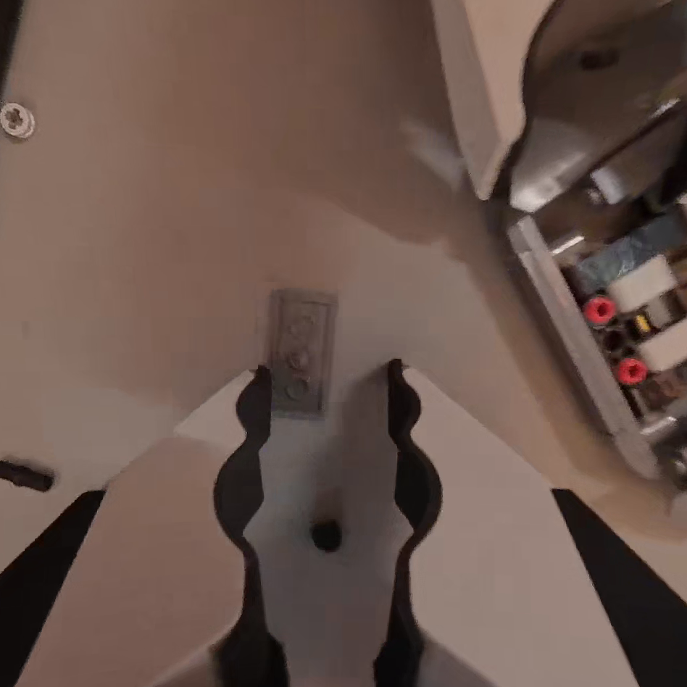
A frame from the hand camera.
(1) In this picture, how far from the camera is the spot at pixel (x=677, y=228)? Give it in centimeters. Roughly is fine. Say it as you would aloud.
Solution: Fourteen centimetres
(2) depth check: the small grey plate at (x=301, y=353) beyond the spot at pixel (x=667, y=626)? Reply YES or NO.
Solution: YES
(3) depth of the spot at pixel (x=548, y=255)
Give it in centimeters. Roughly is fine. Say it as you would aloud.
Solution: Fourteen centimetres
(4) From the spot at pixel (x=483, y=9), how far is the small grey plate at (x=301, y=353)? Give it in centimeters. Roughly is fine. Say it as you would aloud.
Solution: Nine centimetres
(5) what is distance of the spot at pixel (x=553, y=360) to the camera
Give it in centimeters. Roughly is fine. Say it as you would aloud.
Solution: Fifteen centimetres
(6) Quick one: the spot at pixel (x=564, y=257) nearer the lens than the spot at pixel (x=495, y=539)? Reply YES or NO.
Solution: NO
